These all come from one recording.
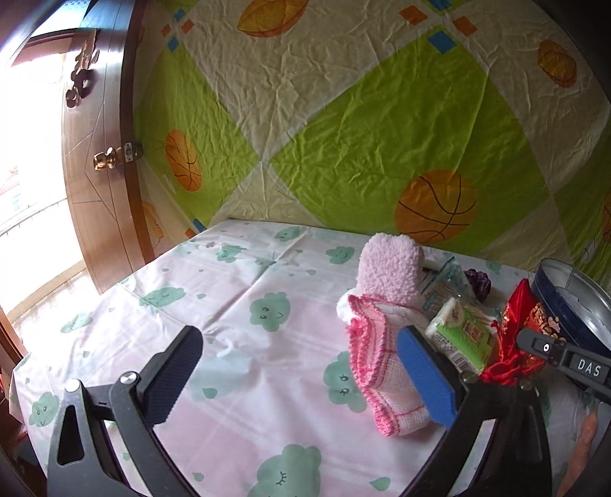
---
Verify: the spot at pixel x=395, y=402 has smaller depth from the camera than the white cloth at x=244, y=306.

yes

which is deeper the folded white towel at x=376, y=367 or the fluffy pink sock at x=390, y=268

The fluffy pink sock, I'd say.

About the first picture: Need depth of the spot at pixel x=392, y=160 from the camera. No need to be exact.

Roughly 0.32 meters from the viewpoint.

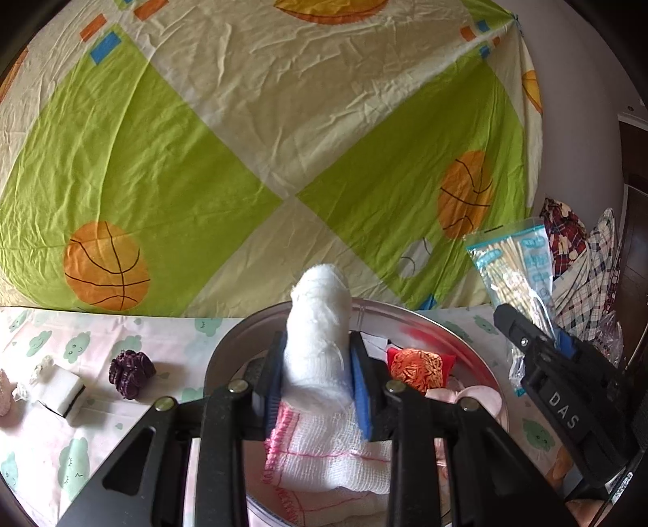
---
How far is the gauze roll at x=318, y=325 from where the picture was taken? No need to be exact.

Somewhere near 0.11 meters.

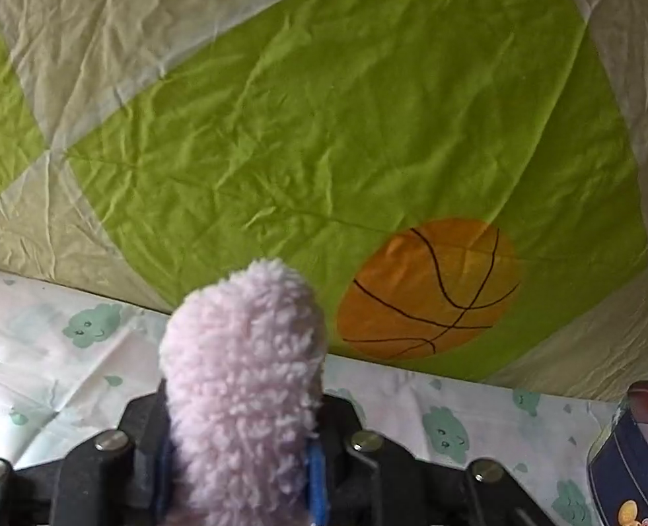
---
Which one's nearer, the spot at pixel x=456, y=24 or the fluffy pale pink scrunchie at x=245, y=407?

The fluffy pale pink scrunchie at x=245, y=407 sits closer.

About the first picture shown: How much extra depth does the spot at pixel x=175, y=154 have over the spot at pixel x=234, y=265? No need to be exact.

Estimated 0.14 meters.

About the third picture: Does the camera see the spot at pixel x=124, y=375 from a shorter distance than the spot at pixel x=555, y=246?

yes

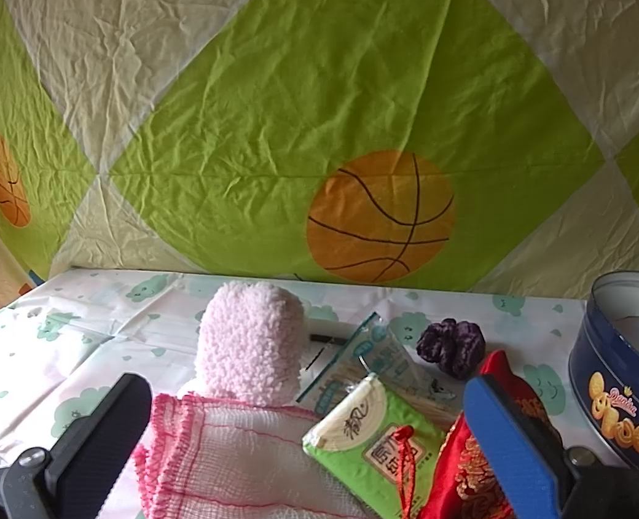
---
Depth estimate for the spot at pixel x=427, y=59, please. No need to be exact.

Depth: 0.29 meters.

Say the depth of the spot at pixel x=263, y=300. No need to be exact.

0.21 meters.

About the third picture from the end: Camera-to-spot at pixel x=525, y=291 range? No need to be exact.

Estimated at 0.12 meters.

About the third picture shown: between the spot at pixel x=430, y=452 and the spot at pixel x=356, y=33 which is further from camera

It's the spot at pixel x=430, y=452.

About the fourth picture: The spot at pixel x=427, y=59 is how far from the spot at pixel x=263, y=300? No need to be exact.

Approximately 0.25 meters.

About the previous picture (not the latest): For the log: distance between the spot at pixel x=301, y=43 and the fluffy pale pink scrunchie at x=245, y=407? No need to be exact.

That's roughly 0.23 meters.

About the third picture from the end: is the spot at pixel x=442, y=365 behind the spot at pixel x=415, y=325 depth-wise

no

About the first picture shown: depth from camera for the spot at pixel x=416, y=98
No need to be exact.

About 0.26 meters.

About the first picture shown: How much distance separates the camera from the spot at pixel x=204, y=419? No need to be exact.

It's 0.14 meters away.

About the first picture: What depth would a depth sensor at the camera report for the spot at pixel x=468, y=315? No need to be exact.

I'd estimate 0.17 meters.

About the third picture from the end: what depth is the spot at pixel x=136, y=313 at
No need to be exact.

I'd estimate 0.30 meters.

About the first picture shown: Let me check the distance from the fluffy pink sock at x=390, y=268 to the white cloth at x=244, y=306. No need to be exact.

Close to 0.17 meters.

